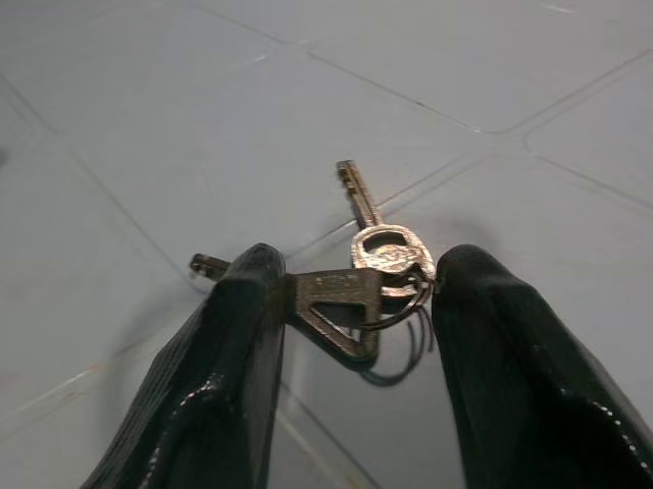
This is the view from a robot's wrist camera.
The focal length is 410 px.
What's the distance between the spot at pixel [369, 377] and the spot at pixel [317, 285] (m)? 0.026 m
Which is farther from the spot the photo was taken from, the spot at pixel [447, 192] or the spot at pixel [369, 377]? the spot at pixel [447, 192]
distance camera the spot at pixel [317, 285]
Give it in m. 0.107 m
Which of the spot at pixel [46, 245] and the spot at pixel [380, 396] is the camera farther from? the spot at pixel [46, 245]
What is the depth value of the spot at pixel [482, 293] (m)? 0.076 m
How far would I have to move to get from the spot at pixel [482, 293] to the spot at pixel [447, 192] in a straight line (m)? 0.056 m
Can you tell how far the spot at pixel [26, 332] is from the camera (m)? 0.107 m
